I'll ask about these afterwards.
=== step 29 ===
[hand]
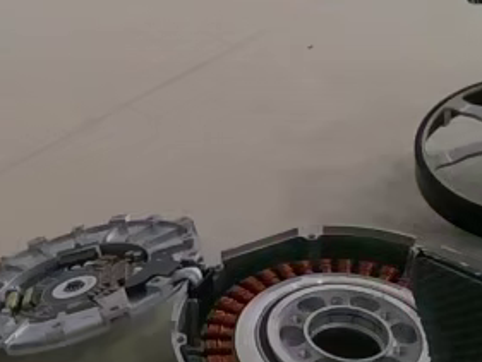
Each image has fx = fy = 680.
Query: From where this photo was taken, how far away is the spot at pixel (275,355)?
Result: approx. 17.6cm
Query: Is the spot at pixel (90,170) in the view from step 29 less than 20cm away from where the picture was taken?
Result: no
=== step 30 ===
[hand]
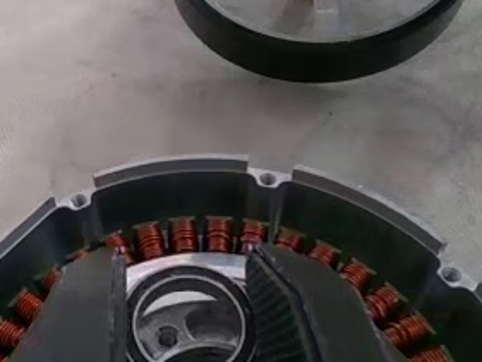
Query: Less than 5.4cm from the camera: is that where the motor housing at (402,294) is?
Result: no
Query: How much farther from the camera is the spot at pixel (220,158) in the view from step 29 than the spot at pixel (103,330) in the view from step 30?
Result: 26.2cm
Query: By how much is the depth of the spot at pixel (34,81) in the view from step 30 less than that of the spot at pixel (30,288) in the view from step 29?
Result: 3.4cm
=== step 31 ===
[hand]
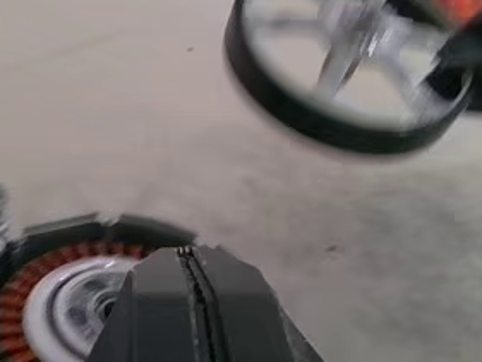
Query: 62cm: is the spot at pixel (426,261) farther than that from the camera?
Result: no
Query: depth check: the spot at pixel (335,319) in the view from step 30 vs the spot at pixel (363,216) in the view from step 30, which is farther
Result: the spot at pixel (363,216) in the view from step 30
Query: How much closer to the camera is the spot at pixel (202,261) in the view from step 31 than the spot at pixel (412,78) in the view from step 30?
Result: 9.8cm
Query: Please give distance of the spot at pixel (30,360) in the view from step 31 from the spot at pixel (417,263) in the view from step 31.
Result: approx. 16.7cm
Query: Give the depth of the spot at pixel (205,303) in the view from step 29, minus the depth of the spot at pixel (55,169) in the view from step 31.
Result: -7.6cm
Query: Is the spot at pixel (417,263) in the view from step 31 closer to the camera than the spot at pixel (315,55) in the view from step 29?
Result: yes
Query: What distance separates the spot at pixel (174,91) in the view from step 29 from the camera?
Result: approx. 41.3cm
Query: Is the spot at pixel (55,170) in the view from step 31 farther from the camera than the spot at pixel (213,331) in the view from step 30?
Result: yes
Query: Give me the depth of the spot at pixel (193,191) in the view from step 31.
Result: approx. 28.9cm
